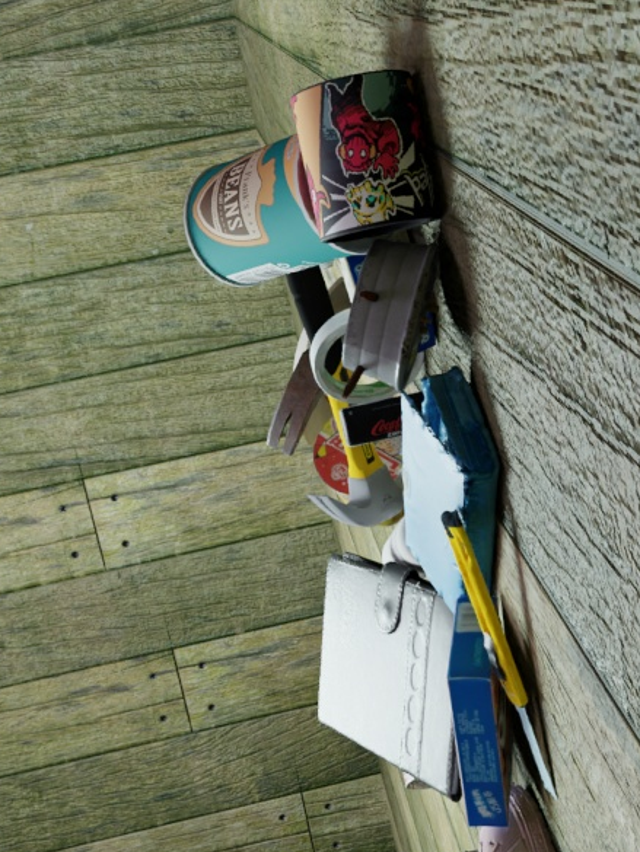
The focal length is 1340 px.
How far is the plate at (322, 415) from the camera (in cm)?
145.3
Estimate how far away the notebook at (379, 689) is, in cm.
113.7
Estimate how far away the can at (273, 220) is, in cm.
99.3
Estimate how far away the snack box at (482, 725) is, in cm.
98.5
